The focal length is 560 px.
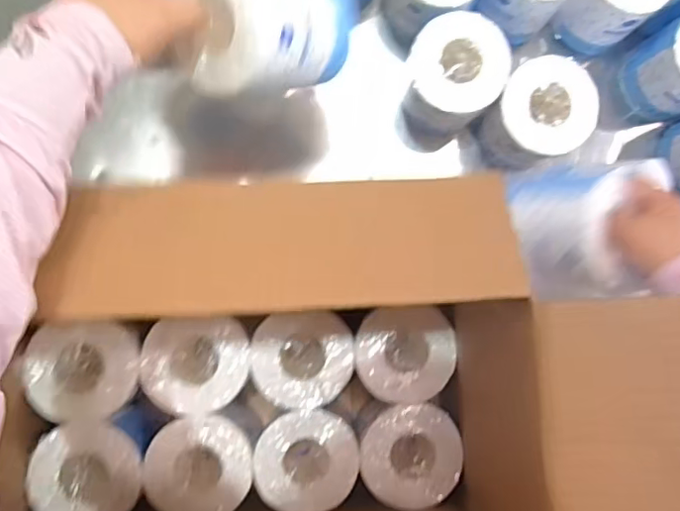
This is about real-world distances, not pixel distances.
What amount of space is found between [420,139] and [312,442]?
0.38 metres

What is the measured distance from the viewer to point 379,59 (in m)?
0.82

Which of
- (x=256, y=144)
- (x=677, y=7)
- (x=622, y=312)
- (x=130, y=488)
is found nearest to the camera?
(x=622, y=312)

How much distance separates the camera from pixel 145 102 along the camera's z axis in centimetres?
64.1

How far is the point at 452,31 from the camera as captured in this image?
21.25 inches

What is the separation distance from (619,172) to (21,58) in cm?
44.0

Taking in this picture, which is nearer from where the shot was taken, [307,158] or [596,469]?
[596,469]

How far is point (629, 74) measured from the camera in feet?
2.14

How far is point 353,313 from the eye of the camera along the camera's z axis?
53.6 centimetres

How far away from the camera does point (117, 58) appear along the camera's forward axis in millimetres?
353

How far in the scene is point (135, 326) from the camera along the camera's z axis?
54.1 cm

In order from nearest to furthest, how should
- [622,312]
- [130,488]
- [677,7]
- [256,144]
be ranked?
[622,312] → [130,488] → [677,7] → [256,144]

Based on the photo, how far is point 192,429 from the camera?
0.53 metres

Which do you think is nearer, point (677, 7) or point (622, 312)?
point (622, 312)

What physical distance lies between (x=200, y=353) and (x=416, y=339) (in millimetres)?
203

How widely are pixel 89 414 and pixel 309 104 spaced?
45.4cm

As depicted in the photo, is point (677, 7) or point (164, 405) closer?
point (164, 405)

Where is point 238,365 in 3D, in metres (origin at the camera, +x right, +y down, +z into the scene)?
(-0.094, 0.104, 0.533)

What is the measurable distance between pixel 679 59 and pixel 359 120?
0.43 meters

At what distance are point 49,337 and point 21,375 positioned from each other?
3.9 centimetres

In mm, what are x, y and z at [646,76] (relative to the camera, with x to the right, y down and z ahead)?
(343, -199, 605)

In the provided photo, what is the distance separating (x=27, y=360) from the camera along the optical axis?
52.2 cm

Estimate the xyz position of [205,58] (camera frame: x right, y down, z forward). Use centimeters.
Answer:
(-9.7, -14.3, 41.8)
